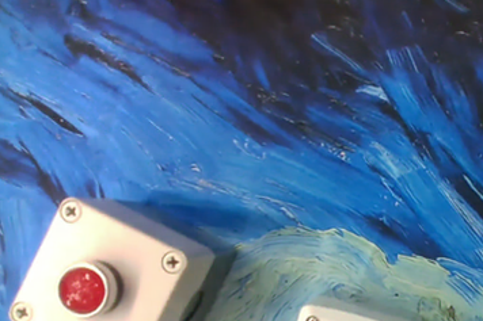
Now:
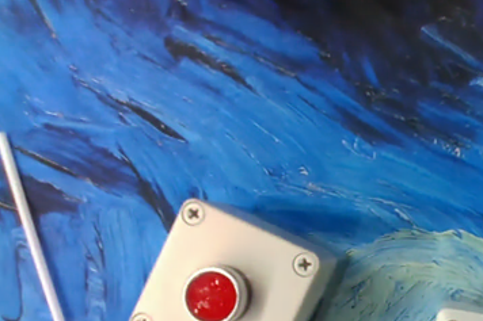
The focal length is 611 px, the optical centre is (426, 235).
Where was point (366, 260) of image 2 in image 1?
[254, 254]
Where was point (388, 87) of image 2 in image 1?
[278, 90]
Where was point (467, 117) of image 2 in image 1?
[353, 122]
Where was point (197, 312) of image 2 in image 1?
[69, 304]
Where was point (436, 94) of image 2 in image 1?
[323, 99]
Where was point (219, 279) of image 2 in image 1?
[89, 274]
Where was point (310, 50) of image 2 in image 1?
[204, 52]
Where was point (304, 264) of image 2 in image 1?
[172, 262]
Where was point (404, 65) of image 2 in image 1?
[294, 71]
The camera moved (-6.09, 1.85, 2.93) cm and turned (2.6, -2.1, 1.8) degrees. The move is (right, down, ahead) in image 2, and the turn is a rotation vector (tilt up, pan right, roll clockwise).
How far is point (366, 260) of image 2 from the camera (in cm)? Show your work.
Same point in image 1: (254, 254)
Lens distortion: small
Corrected for the turn = (254, 254) rotated by (-2.6, 2.1, -1.8) degrees = (279, 287)
Disparity in x = 279 - 366 = -87 px
Pixels from centre = 279 - 426 = -147 px
Depth = (focal length * move right - pixels from centre * move ahead) / disparity = (611 * (-6.09) - (-147) * 2.93) / (-87) = (-3720.99 - (-430.71)) / (-87) = -3290.28 / (-87) = 37.8 cm
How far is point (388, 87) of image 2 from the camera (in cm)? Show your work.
Same point in image 1: (278, 90)
Lens distortion: small
Corrected for the turn = (278, 90) rotated by (-2.6, 2.1, -1.8) degrees = (299, 124)
Disparity in x = 299 - 388 = -89 px
Pixels from centre = 299 - 426 = -127 px
Depth = (focal length * move right - pixels from centre * move ahead) / disparity = (611 * (-6.09) - (-127) * 2.93) / (-89) = (-3720.99 - (-372.11)) / (-89) = -3348.88 / (-89) = 37.6 cm
